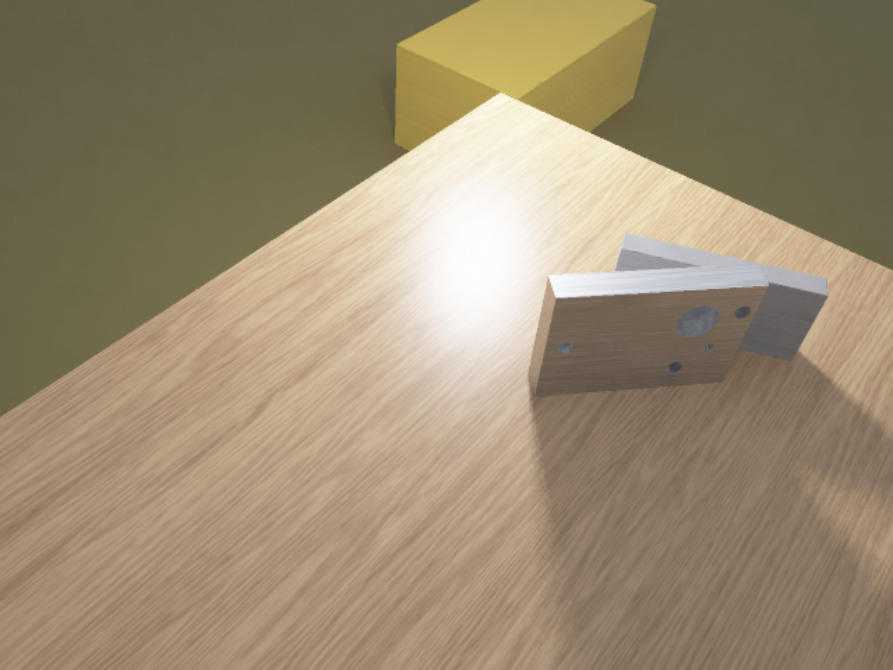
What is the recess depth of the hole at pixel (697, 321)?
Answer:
1.9 centimeters
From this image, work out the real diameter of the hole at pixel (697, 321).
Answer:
3.9 centimeters
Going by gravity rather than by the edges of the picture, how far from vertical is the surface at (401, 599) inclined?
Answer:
90°
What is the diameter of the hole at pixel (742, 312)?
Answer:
1.6 centimeters
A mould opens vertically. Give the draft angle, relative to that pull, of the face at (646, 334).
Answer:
0°
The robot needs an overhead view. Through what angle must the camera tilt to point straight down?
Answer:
43°
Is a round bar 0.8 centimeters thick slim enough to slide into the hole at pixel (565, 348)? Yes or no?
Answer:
yes
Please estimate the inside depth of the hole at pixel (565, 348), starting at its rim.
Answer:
0.7 centimeters
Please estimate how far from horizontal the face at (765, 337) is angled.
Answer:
90°
